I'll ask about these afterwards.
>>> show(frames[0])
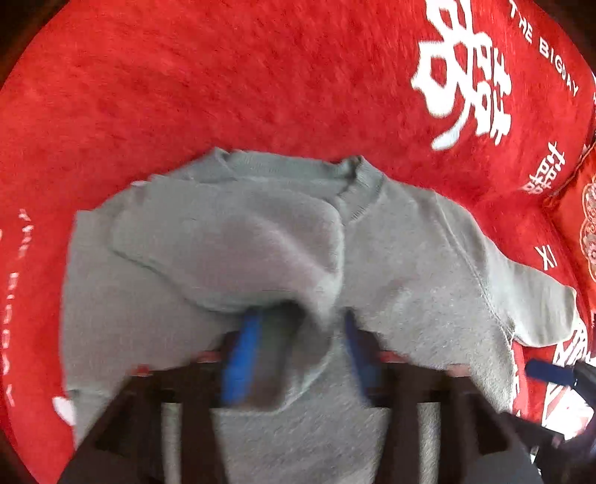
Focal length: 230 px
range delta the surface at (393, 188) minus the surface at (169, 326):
3.3 inches.
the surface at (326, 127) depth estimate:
6.6 inches.
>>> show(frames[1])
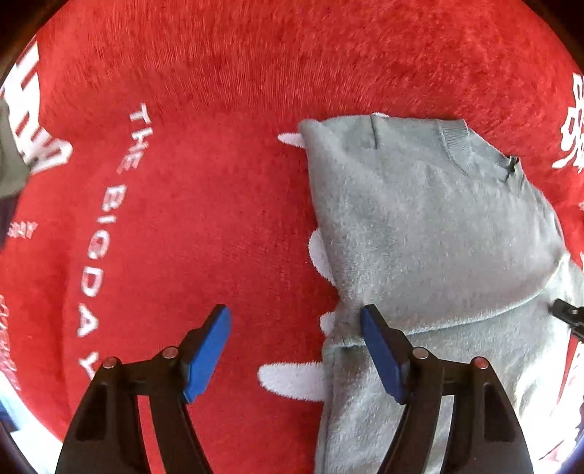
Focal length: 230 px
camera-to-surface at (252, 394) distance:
4.6 inches.
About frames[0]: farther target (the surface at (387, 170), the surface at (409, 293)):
The surface at (387, 170).
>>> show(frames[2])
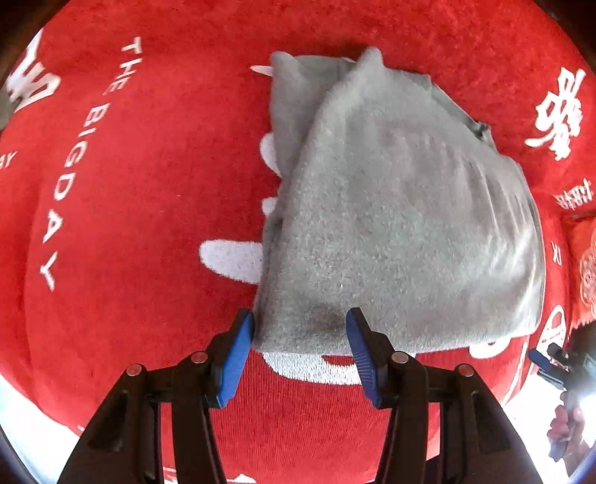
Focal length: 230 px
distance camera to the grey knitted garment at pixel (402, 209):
5.9 inches.
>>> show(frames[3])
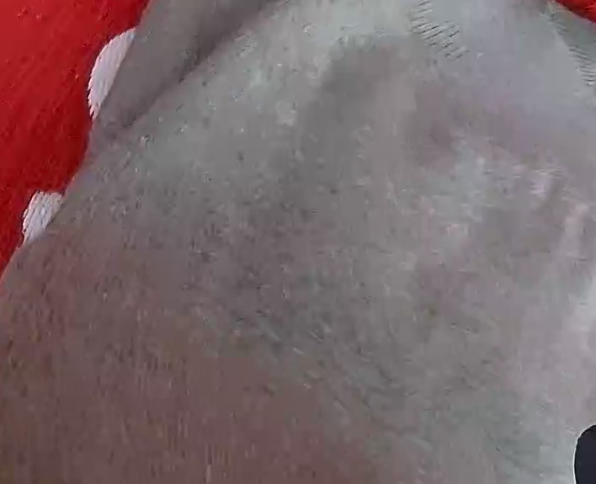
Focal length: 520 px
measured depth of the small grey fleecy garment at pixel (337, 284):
4.9 inches.
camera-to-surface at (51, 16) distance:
5.5 inches.
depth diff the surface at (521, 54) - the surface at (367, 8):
1.5 inches.
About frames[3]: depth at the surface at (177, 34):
5.4 inches.
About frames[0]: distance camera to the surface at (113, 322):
4.9 inches.
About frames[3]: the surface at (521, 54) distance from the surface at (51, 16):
6.8 inches.
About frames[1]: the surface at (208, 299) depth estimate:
5.3 inches.
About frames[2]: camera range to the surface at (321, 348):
5.1 inches.
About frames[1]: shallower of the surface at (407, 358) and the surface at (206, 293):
The surface at (407, 358).
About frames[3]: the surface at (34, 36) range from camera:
5.4 inches.
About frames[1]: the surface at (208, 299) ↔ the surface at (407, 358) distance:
4.6 inches.
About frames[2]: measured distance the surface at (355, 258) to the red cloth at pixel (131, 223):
6.9 inches.
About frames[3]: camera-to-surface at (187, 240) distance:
4.4 inches.
